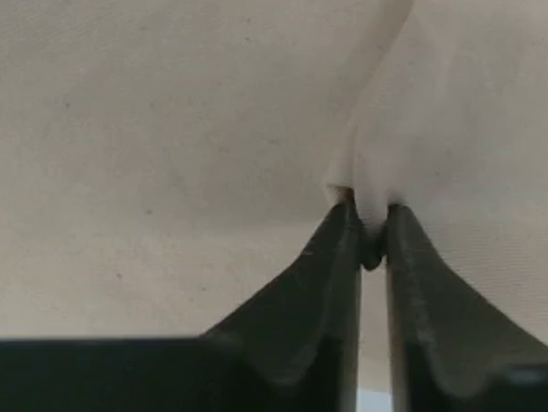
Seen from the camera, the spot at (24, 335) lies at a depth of 7.2 inches.
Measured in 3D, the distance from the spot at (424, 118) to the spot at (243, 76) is 1.4 inches.
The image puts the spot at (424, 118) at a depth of 5.3 inches.
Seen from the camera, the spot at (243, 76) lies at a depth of 5.4 inches.
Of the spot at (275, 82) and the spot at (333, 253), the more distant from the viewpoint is the spot at (275, 82).
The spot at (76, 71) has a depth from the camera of 5.6 inches.
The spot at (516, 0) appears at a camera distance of 4.6 inches.
